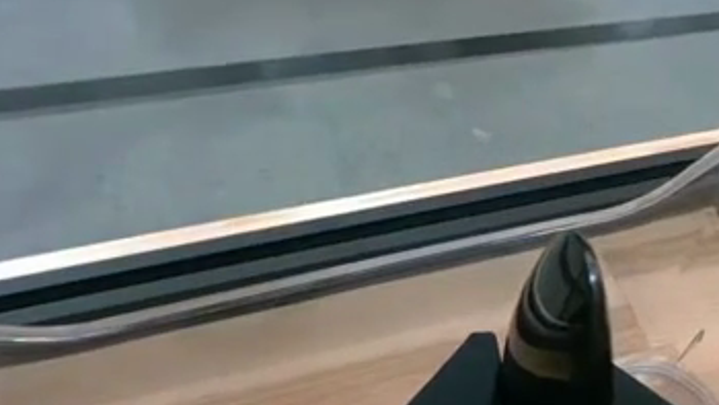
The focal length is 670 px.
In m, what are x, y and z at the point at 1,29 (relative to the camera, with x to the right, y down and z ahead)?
(-0.807, -0.390, 1.684)

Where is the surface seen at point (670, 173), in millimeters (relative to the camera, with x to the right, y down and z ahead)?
(133, -13, 269)

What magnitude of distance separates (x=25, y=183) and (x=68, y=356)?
4.193ft

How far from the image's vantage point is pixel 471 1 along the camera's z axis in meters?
1.769

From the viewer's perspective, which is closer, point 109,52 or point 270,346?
point 270,346

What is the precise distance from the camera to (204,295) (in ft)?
0.788

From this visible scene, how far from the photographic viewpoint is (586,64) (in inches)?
63.70

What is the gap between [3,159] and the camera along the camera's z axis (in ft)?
4.692

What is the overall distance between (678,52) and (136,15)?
1.355m

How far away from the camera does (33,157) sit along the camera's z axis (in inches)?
56.43

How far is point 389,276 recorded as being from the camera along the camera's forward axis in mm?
249

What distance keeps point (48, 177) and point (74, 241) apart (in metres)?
0.180

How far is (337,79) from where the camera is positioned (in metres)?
1.582

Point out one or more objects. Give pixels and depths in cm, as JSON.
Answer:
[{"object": "dark-bowled teal spoon", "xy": [557, 352], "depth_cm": 7.9}]

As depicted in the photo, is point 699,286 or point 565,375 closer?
point 565,375

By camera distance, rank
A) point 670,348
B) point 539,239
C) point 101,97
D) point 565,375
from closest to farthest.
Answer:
point 565,375, point 670,348, point 539,239, point 101,97

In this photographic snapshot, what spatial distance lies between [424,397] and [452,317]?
163 millimetres

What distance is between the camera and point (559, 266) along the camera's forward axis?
0.086 meters
